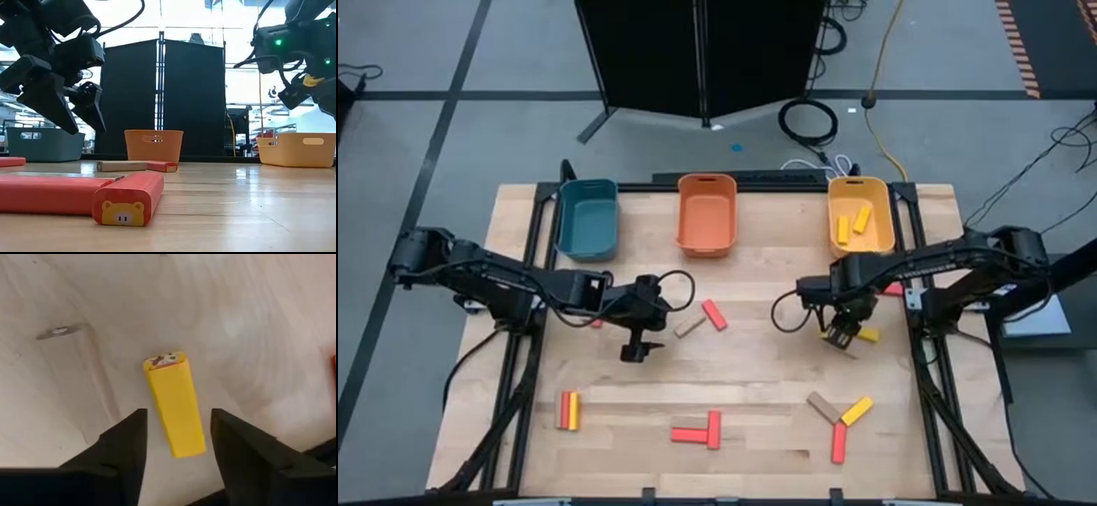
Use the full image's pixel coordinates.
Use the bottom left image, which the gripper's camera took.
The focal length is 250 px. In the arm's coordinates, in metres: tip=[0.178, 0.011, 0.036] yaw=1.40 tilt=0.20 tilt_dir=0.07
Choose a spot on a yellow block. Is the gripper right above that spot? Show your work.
Yellow block: pixel (175, 404)
Spot straight below the gripper: (176, 383)
Error right in the picture ~ 0.000 m
Error up in the picture ~ -0.014 m
Picture right, in the arm's axes = (cos(yaw), sin(yaw)) = (cos(1.40), sin(1.40)) = (0.170, 0.985)
Picture up, in the arm's axes = (-sin(yaw), cos(yaw)) = (-0.985, 0.170)
Move = error right * picture right + error up * picture up = 0.000 * (0.170, 0.985) + (-0.014) * (-0.985, 0.170) = (0.014, -0.002) m
New position = tip + move = (0.178, 0.011) + (0.014, -0.002) = (0.192, 0.009) m
Length of the move = sqrt(0.014**2 + (-0.002)**2) = 0.014 m
Lined up (within 0.02 m)? 0.014 < 0.02, so yes
